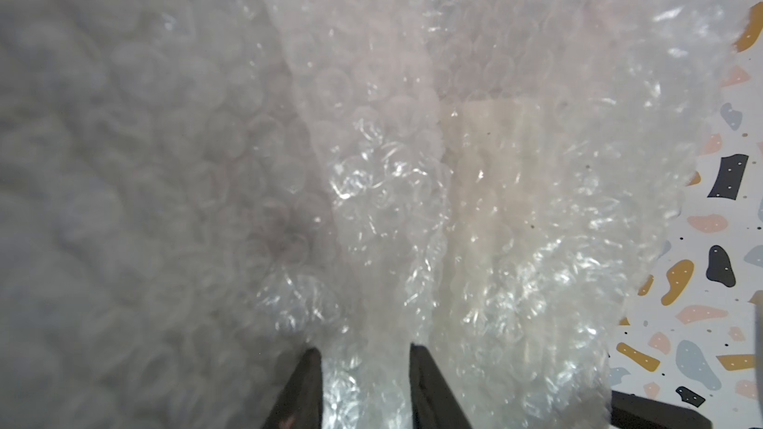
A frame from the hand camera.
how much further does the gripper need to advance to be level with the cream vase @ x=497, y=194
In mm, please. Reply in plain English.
The forward distance from the fingertips along the gripper's pointing direction to the cream vase @ x=497, y=194 is 38 mm.

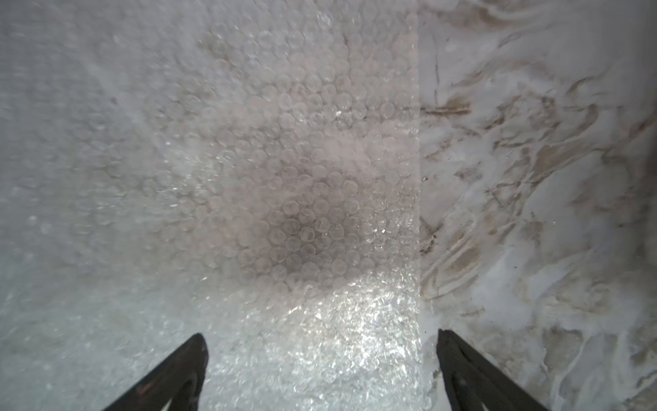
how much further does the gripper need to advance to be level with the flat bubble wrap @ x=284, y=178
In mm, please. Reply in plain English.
The forward distance from the fingertips along the gripper's pointing direction to the flat bubble wrap @ x=284, y=178 is 81 mm.

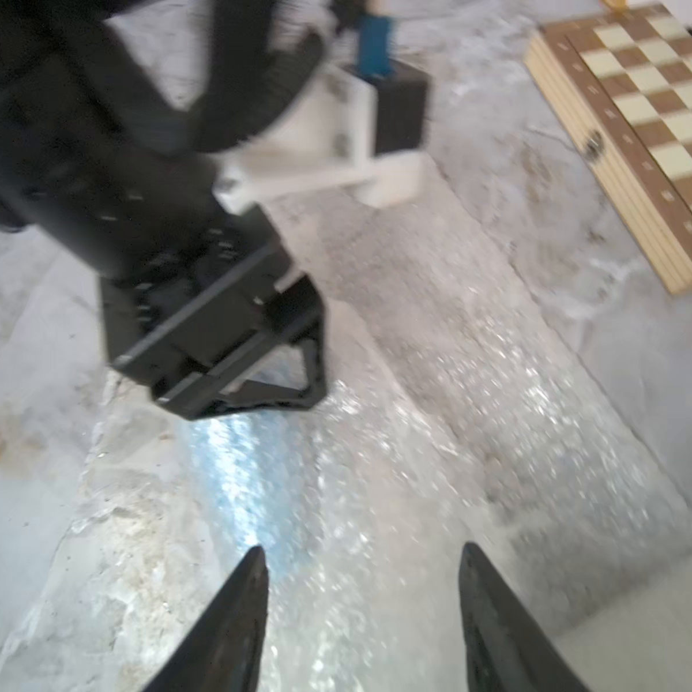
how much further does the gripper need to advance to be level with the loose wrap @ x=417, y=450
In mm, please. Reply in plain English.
The forward distance from the fingertips along the gripper's pointing direction to the loose wrap @ x=417, y=450 is 116 mm.

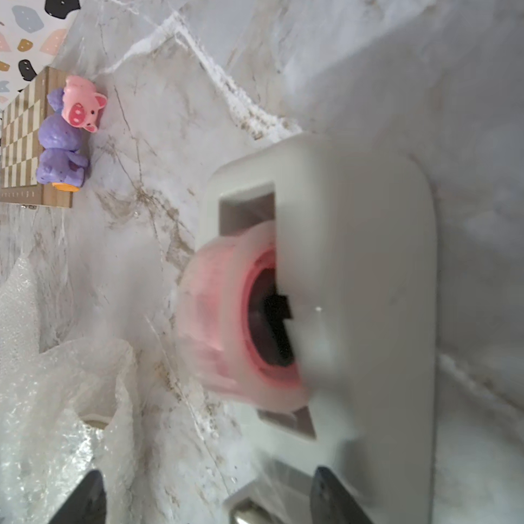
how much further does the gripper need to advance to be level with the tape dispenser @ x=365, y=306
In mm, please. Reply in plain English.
The forward distance from the fingertips along the gripper's pointing direction to the tape dispenser @ x=365, y=306 is 14 mm.

